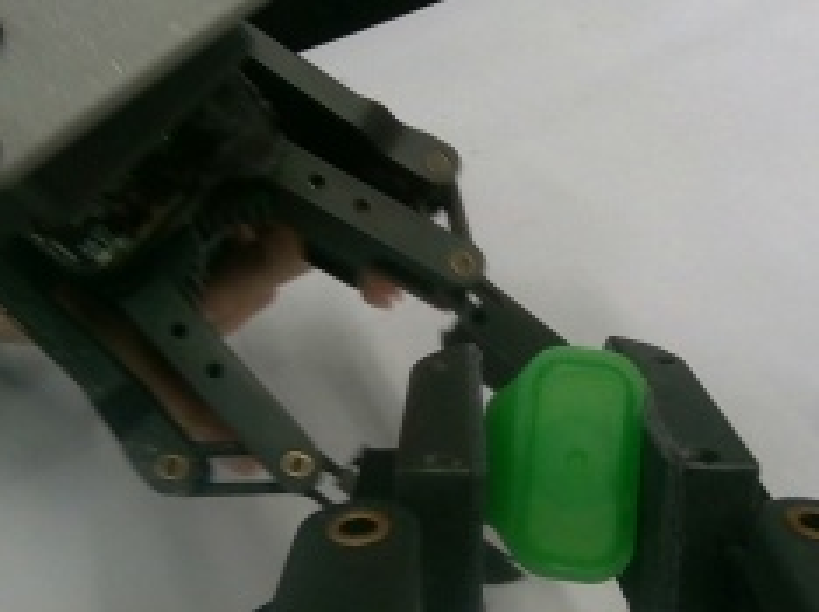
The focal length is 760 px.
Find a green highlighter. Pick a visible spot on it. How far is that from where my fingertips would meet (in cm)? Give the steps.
Where the fingertips would meet: pixel (534, 407), depth ≈ 11.2 cm
Green highlighter: pixel (565, 410), depth ≈ 8.8 cm
Ahead = object depth - fingertip depth = 8.8 - 11.2 = -2.4 cm
Right of the fingertips ≈ 0.2 cm
Down from the fingertips ≈ -0.1 cm
Distance = √(ahead² + right² + down²) = √((-2.4)² + 0.2² + (-0.1)²) = 2.4 cm
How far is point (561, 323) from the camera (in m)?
0.265
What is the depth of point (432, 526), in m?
0.077
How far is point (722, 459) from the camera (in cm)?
7.6
